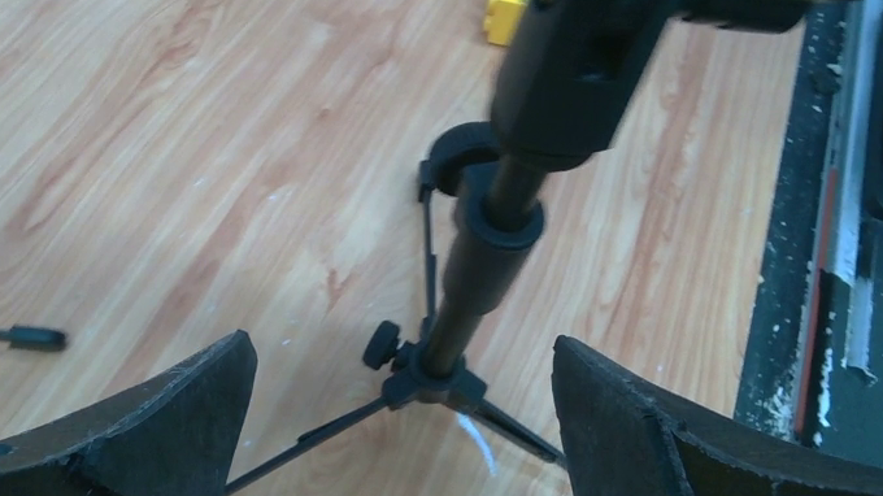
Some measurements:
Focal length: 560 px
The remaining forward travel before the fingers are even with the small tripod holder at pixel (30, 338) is 5.2 centimetres.
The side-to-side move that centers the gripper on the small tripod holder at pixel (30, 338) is 16.2 centimetres to the left.
